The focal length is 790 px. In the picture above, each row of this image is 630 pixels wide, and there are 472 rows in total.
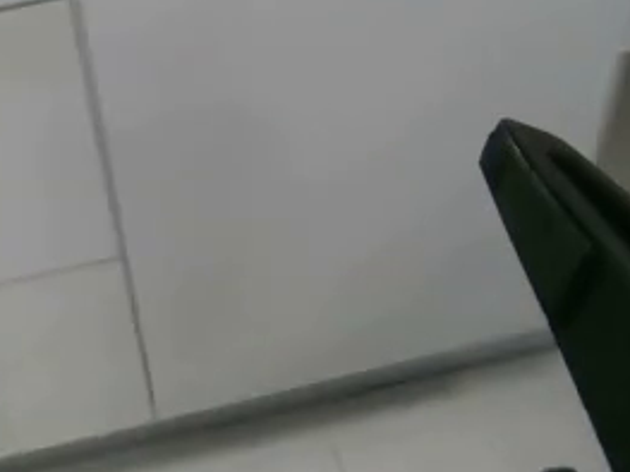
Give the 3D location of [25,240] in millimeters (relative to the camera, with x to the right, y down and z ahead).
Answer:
(-212, 5, 552)

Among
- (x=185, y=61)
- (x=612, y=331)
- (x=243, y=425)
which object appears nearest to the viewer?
(x=612, y=331)

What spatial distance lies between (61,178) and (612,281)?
1.564 feet

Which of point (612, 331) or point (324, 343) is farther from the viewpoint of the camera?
point (324, 343)

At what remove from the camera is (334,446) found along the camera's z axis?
2.768ft

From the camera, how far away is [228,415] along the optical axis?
0.84m

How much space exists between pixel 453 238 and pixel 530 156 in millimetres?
596

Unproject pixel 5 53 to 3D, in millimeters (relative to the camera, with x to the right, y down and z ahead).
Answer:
(-191, -113, 460)

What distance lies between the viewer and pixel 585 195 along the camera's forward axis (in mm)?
119

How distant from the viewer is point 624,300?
10.5 cm

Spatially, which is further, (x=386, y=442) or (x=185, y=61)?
(x=386, y=442)

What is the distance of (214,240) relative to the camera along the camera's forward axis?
2.032 feet

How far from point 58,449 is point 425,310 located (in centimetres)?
39.4

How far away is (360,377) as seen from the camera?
0.87 metres

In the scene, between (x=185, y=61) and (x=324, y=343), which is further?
(x=324, y=343)

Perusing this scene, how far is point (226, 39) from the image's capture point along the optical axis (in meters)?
0.51

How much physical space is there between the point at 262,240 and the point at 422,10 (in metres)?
0.21

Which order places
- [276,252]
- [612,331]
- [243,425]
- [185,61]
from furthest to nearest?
1. [243,425]
2. [276,252]
3. [185,61]
4. [612,331]

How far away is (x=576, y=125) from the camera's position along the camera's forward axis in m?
0.68

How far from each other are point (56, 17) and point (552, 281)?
1.355 feet

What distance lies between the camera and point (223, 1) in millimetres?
496

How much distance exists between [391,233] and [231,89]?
21.0 centimetres

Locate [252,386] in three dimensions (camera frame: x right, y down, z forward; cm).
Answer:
(-6.1, 14.1, 74.9)
